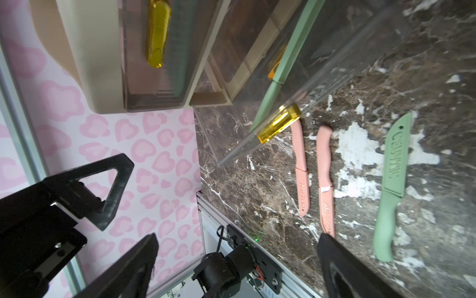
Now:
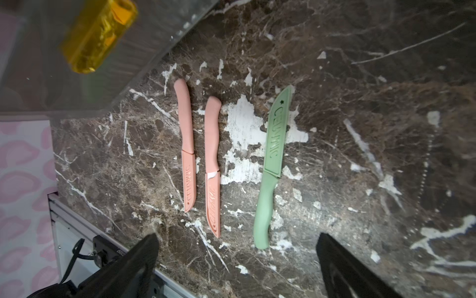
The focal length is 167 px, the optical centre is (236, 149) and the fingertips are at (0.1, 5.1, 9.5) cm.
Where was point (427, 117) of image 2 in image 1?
out of view
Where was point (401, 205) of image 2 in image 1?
out of view
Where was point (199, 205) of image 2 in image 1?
[313, 212]
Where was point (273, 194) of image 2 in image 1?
[396, 211]
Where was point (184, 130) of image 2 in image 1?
[297, 152]
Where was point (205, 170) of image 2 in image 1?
[318, 184]
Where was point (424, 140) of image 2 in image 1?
out of view
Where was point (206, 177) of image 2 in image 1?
[319, 190]
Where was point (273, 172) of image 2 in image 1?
[394, 191]
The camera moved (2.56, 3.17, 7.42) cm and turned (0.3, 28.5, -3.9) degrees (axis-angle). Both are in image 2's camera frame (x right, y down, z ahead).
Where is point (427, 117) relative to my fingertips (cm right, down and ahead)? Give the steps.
Match in image 1: out of view, so can't triangulate
Depth by eye ≈ 12.9 cm
Right of the camera ≈ 14.9 cm
Down from the camera ≈ -2.4 cm
From the fingertips = (right, down, depth) − fingertips = (14.9, -2.4, 12.9) − (0.1, 5.1, 9.5) = (14.8, -7.5, 3.4) cm
If I closed now, would that point be between the fingertips? no
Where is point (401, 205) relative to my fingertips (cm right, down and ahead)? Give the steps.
Match in image 1: out of view, so can't triangulate
Depth by eye ≈ 14.4 cm
Right of the camera ≈ 14.3 cm
Down from the camera ≈ 4.5 cm
From the fingertips = (right, down, depth) − fingertips = (14.3, 4.5, 14.4) − (0.1, 5.1, 9.5) = (14.2, -0.6, 4.9) cm
If I closed now, would that point be between the fingertips? no
